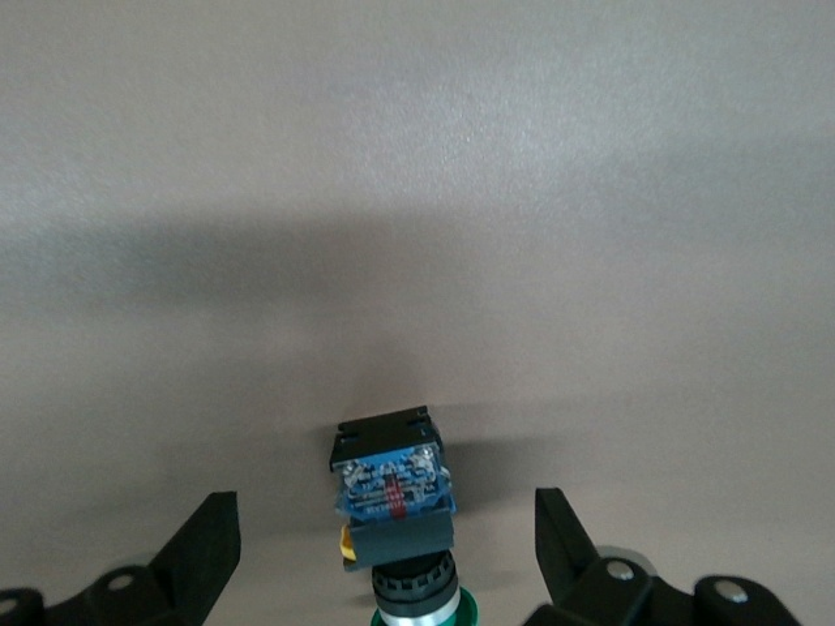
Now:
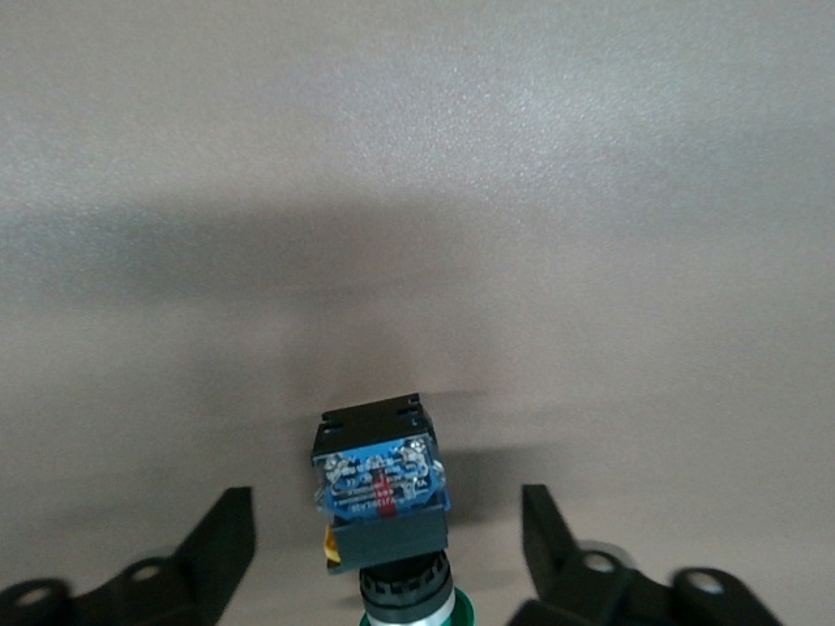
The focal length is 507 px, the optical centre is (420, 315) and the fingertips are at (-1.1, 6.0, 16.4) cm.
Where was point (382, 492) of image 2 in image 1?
[394, 496]
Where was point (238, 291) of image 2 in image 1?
[254, 307]
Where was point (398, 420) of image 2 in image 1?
[408, 430]
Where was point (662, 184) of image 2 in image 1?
[658, 198]
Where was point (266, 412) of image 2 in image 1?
[285, 422]
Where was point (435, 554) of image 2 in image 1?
[441, 553]
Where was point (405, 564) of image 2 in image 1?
[414, 562]
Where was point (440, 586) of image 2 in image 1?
[446, 583]
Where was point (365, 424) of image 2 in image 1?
[379, 434]
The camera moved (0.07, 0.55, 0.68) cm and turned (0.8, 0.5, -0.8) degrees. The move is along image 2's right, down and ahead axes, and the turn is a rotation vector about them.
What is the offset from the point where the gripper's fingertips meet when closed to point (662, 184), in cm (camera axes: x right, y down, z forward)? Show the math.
Same point in image 1: (658, 198)
Lens distortion: small
With the camera's turn undone = (658, 198) rotated by (-0.8, -0.5, 0.8) degrees = (653, 209)
Parallax in y = 209 − 184 = 25 px
Pixels from centre = 209 − 315 = -106 px
Depth = (focal length × move down − pixels from centre × move ahead) ÷ parallax = (507 × 0.55 − (-106) × 0.68) ÷ 25 = (278.85 − (-72.08)) ÷ 25 = 350.93 ÷ 25 = 14.0 cm
Right of the camera = (x − centre x) × depth ÷ focal length = (662 − 420) × 14.0 ÷ 507 = 6.7 cm
Down from the camera = (y − centre y) × depth ÷ focal length = (184 − 315) × 14.0 ÷ 507 = -3.6 cm
From the fingertips = (right, down, depth) − fingertips = (6.7, -3.6, 14.0) − (-1.1, 6.0, 16.4) = (7.8, -9.6, -2.4) cm
Between the fingers? no
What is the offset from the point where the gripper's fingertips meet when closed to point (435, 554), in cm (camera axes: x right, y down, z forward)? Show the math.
Same point in image 1: (441, 553)
Lens distortion: small
With the camera's turn undone = (441, 553) rotated by (-0.8, -0.5, 0.8) degrees = (433, 562)
Parallax in y = 562 − 554 = 8 px, too small to triangulate
Depth ≈ 14.8 cm
Right of the camera = (x − centre x) × depth ÷ focal length = (435 − 420) × 14.8 ÷ 507 = 0.4 cm
Down from the camera = (y − centre y) × depth ÷ focal length = (554 − 315) × 14.8 ÷ 507 = 7.0 cm
From the fingertips = (right, down, depth) − fingertips = (0.4, 7.0, 14.8) − (-1.1, 6.0, 16.4) = (1.5, 1.0, -1.6) cm
Between the fingers? yes
